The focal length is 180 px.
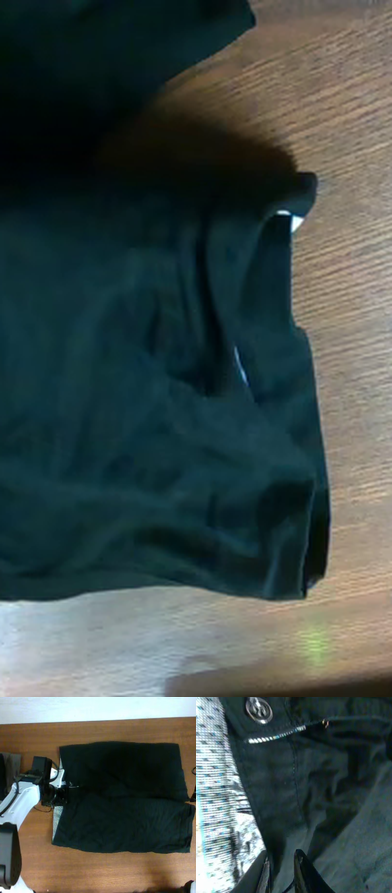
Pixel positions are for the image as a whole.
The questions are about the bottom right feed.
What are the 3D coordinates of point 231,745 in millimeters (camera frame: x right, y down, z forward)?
(-42, -33, 119)

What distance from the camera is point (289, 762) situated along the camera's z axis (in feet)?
0.46

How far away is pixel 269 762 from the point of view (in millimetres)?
133

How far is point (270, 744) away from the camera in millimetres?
132

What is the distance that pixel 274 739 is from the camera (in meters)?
0.13

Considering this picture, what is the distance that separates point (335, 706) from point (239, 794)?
0.10m

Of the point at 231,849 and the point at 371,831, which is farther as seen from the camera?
the point at 371,831

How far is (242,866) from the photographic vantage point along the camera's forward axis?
0.435ft

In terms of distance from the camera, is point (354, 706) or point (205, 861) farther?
point (354, 706)

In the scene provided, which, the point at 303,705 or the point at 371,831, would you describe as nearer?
the point at 303,705

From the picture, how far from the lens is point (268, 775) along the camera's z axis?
134mm

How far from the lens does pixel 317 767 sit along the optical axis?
5.91 inches

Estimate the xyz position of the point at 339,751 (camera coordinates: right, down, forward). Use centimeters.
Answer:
(3.8, -3.7, 15.5)

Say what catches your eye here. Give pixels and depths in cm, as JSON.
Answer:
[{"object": "button", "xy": [258, 708], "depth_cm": 11.7}]

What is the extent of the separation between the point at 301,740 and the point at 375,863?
14.8cm

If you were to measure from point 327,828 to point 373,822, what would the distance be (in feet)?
0.17

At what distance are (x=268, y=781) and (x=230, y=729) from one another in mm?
45

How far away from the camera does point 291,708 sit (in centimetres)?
12.7
